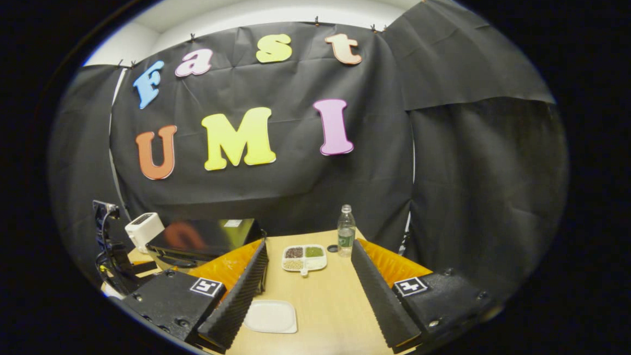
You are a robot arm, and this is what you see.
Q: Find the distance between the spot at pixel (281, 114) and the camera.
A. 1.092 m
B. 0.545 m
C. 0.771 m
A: C. 0.771 m
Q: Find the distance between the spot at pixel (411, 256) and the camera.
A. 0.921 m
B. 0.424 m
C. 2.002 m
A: A. 0.921 m
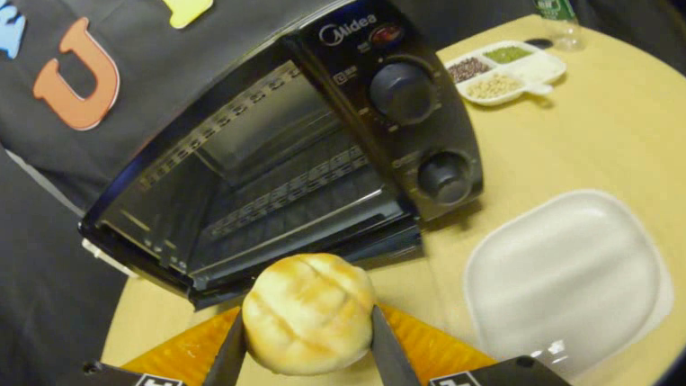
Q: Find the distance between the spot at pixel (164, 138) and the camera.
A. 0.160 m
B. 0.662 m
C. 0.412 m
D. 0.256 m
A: A. 0.160 m
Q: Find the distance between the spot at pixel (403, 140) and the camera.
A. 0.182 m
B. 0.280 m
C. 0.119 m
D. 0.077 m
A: A. 0.182 m
